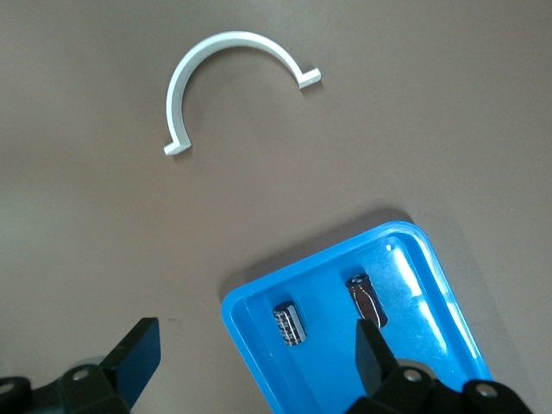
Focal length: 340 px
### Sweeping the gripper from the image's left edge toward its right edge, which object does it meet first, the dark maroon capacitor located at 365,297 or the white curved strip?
The white curved strip

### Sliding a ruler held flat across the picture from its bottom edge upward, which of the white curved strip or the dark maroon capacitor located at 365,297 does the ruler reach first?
The dark maroon capacitor

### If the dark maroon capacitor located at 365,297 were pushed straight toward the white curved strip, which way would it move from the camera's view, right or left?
Left

